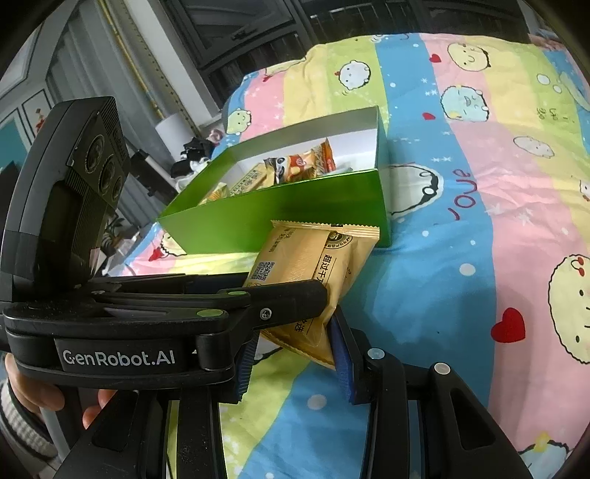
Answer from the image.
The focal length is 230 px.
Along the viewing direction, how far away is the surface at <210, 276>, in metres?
Approx. 0.142 metres.

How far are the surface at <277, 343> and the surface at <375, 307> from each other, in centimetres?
Approx. 7.1 centimetres.

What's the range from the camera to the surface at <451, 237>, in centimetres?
Approx. 14.9 centimetres.

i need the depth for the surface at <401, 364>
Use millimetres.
Approx. 69 millimetres.

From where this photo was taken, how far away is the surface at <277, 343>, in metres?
Approx. 0.117 metres.

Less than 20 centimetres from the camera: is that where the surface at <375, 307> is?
Yes.

